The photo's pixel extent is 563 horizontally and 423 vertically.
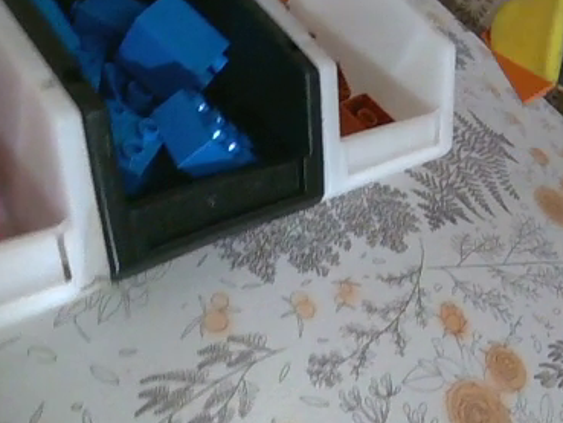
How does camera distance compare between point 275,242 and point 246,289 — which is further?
point 275,242

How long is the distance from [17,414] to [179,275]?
92mm

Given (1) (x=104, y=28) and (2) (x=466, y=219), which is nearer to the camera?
(1) (x=104, y=28)

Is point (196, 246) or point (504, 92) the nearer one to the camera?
point (196, 246)

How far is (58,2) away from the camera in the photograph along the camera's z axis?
32.4 cm

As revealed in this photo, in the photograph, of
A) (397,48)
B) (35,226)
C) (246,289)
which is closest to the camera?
(35,226)

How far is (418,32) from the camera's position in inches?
14.45

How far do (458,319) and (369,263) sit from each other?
0.196ft

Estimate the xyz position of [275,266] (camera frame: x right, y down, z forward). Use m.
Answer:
(-0.003, 0.028, 0.303)

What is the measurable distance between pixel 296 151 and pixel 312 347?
0.313ft

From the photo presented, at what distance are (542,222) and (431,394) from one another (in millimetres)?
197

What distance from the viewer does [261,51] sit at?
29.5 centimetres

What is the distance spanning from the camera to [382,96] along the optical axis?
395mm

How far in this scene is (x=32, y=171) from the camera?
0.226m

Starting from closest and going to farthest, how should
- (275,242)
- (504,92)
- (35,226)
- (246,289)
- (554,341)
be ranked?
(35,226) < (246,289) < (275,242) < (554,341) < (504,92)

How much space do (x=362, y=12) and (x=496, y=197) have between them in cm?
15.9

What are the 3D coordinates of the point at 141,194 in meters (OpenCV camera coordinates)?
(-0.061, -0.007, 0.263)

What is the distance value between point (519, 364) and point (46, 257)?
0.840ft

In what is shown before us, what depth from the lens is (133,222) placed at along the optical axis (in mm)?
230

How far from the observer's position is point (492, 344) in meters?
0.329

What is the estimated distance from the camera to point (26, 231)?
24.6cm

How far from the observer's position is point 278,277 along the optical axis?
0.299 m

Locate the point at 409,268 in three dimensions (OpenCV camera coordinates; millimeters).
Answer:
(74, 33, 342)
